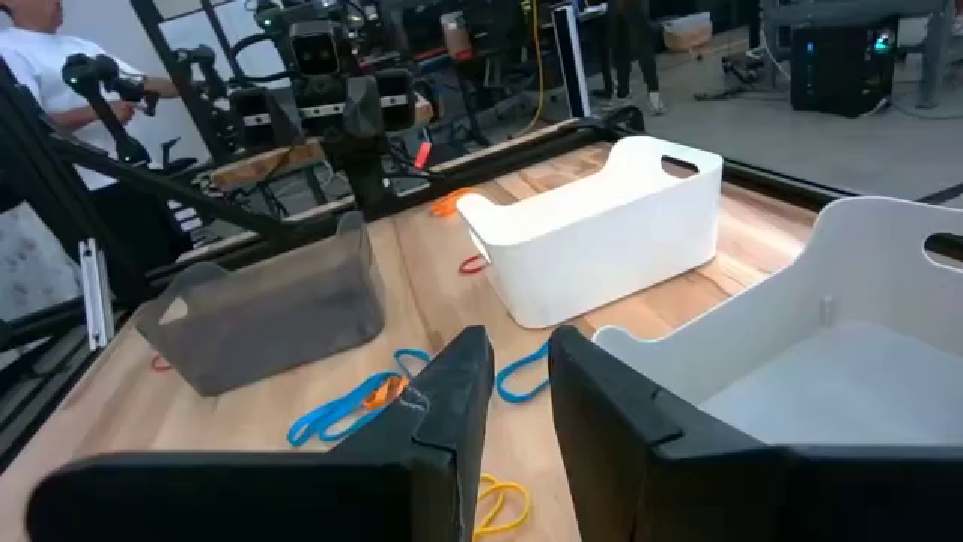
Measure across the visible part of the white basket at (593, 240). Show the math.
Physical size ≈ 18.0 cm
Edges: (491, 267), (720, 184)
Apparent size = √((720 − 491)² + (267 − 184)²) = 244 px
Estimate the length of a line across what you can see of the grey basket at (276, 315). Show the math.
Physical size ≈ 18.5 cm
Edges: (153, 347), (376, 272)
Apparent size = √((376 − 153)² + (347 − 272)²) = 235 px
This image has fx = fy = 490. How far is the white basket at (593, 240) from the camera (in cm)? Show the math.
Depth = focal length × physical size / apparent size = 490 × 18.0 / 244 = 36.1 cm
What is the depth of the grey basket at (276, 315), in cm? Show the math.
Depth = focal length × physical size / apparent size = 490 × 18.5 / 235 = 38.6 cm
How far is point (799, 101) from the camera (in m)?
3.152
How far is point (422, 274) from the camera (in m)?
0.524
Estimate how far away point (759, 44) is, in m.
4.366
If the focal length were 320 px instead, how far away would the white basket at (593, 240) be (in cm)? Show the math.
Depth = focal length × physical size / apparent size = 320 × 18.0 / 244 = 23.6 cm
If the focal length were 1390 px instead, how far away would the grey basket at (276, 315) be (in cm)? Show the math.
Depth = focal length × physical size / apparent size = 1390 × 18.5 / 235 = 109.4 cm
